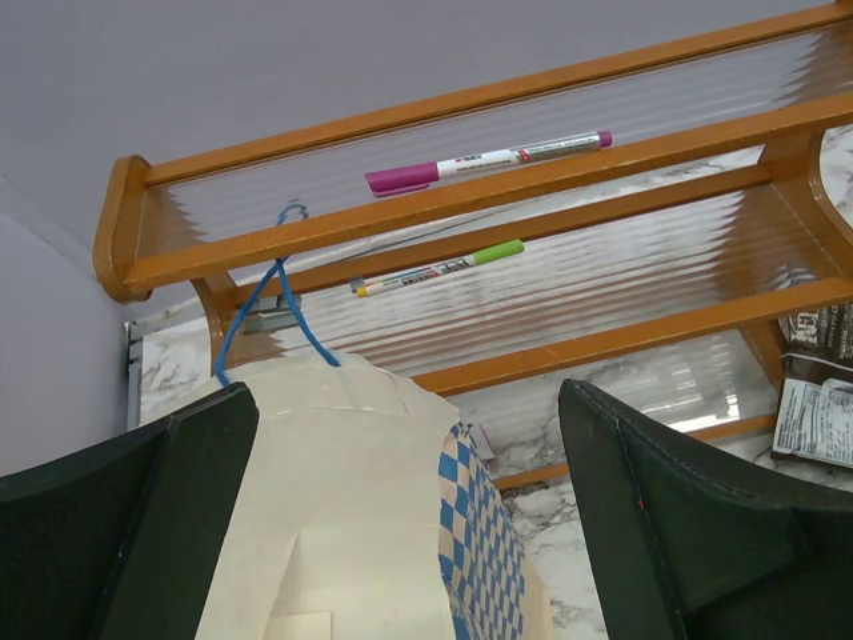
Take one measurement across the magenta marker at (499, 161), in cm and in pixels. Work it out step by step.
Actual size ≈ 14.0 cm
Endpoints: (371, 185), (611, 142)
Apparent size = √((611 − 371)² + (185 − 142)²) = 244 px
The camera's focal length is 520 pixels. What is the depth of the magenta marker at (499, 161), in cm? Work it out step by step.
Distance = focal length × actual size / apparent size = 520 × 14.0 / 244 = 29.8 cm
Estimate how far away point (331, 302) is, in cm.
44.9
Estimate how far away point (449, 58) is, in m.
0.514
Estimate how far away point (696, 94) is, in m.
0.327
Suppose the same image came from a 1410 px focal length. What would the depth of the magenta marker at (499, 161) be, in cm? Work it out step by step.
Distance = focal length × actual size / apparent size = 1410 × 14.0 / 244 = 80.9 cm
